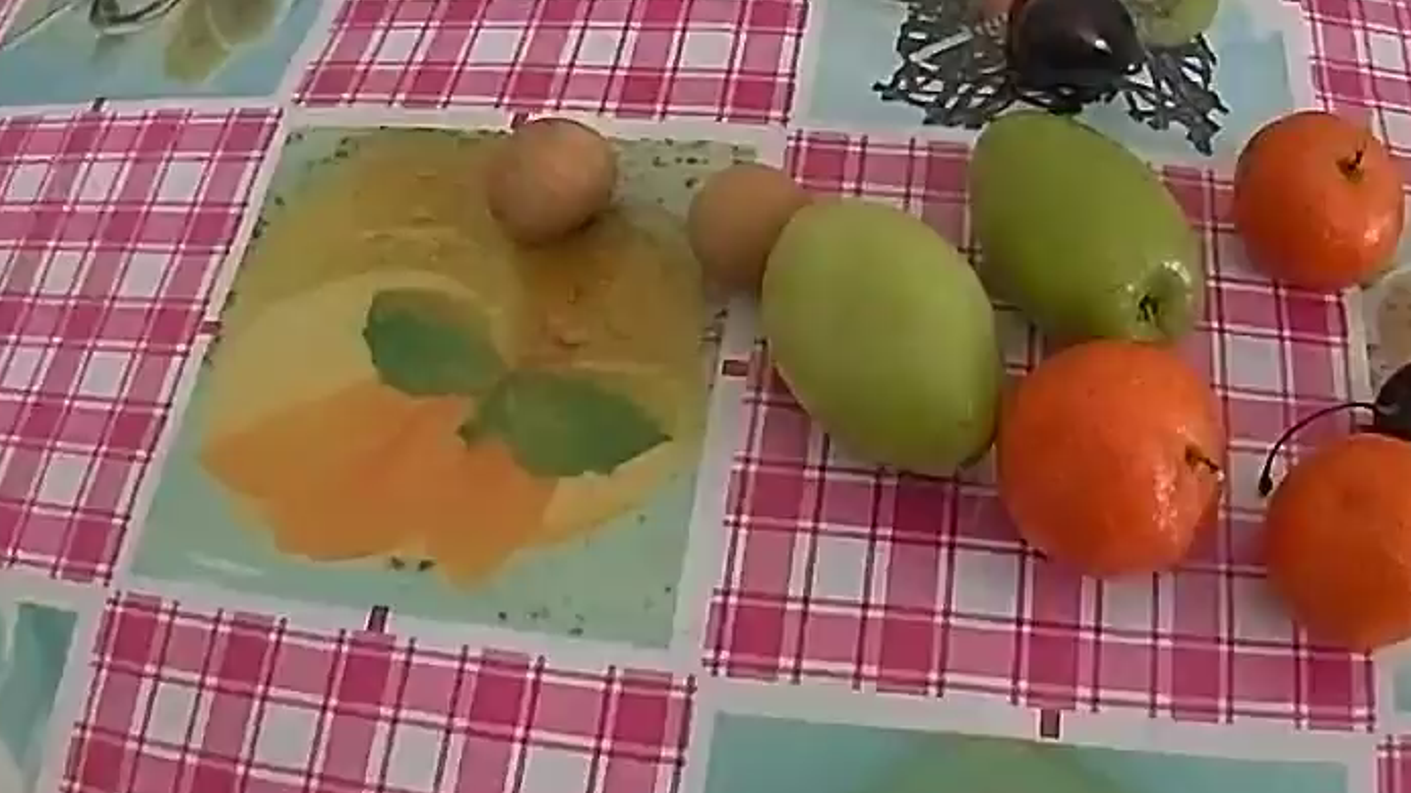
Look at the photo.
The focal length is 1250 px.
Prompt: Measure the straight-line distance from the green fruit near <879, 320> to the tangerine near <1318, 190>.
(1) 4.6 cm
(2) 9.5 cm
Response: 2

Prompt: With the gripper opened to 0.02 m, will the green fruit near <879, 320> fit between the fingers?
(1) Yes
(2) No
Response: 2

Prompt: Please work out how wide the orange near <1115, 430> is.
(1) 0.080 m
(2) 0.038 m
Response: 2

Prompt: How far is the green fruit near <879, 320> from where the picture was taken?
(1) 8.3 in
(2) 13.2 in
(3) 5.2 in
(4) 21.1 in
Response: 1

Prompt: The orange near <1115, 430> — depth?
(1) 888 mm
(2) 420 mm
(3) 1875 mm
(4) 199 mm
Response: 4

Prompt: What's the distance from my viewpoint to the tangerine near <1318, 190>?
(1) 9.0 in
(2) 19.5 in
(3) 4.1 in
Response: 1

